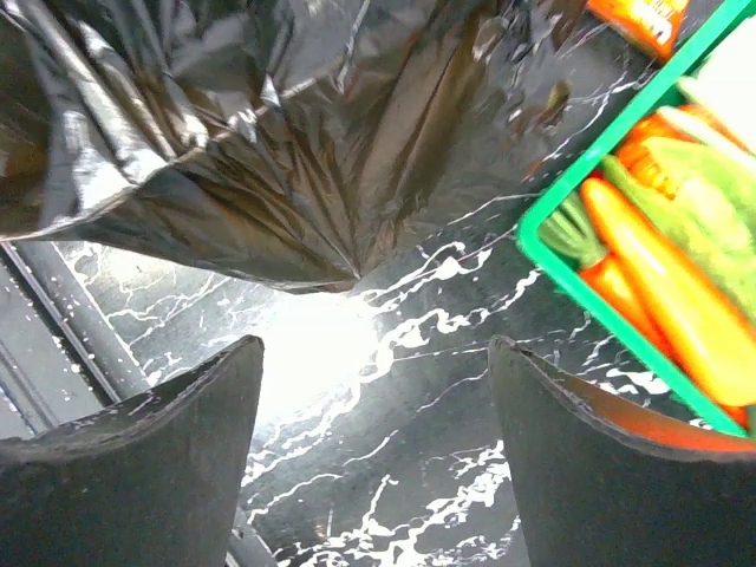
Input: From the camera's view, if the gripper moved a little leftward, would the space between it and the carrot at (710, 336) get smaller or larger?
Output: larger
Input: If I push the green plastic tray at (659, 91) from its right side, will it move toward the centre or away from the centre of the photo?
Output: toward the centre
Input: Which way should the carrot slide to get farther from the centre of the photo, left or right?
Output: right
